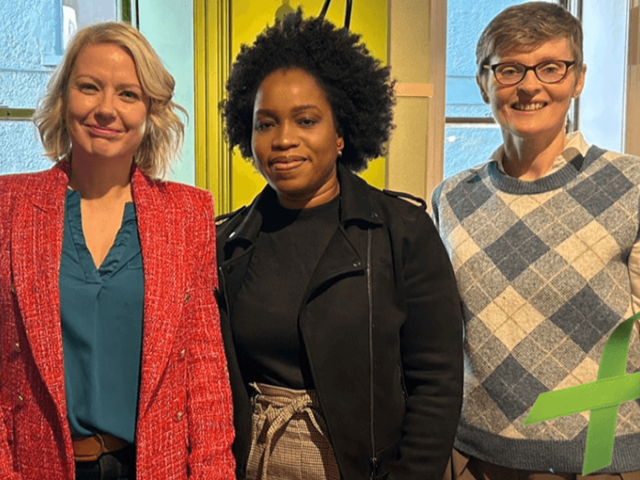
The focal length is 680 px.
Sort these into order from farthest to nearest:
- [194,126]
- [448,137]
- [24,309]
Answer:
[448,137], [194,126], [24,309]

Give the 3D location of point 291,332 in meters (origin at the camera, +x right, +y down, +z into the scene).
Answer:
(-0.06, 0.19, 1.40)

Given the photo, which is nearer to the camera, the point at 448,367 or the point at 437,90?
the point at 448,367

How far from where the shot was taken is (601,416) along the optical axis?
2.91 ft

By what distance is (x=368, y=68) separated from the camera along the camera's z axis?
1.63 m

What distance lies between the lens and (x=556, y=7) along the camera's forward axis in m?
1.60

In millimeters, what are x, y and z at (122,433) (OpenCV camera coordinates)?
(-379, 371, 1299)

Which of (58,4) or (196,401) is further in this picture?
(58,4)

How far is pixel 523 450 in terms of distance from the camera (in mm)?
1476

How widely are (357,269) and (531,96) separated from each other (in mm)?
582

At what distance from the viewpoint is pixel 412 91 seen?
269 centimetres

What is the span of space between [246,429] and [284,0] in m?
1.68

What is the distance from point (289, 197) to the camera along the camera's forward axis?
1.50 meters

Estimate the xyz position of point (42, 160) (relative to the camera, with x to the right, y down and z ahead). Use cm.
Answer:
(-109, -31, 267)

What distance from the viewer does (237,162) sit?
2539 mm

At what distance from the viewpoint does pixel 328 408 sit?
4.50 ft

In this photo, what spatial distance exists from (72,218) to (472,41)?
221 cm

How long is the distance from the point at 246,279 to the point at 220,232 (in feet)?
0.58

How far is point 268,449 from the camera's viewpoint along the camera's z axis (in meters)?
1.43

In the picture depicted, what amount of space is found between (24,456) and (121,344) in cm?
28

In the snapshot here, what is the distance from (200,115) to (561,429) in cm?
167

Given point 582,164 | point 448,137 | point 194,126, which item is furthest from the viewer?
point 448,137

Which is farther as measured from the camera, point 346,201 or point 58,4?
point 58,4
